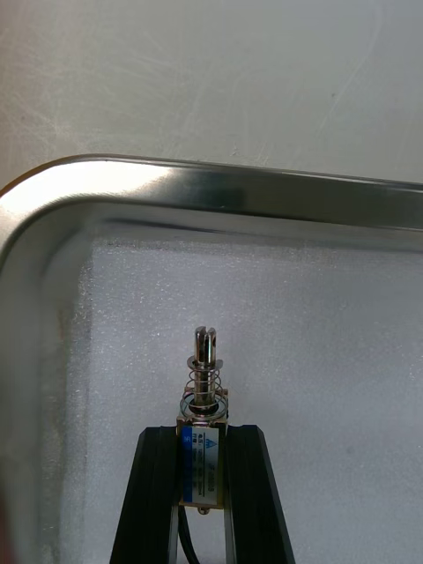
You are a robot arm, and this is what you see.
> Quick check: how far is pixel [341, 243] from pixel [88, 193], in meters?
0.081 m.
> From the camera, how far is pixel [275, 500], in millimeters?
75 mm.
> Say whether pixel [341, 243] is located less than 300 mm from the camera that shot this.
Yep.
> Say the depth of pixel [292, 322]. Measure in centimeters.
12.0 cm.
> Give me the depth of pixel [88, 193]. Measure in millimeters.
87 mm.
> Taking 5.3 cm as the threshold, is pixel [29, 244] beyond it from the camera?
Yep.
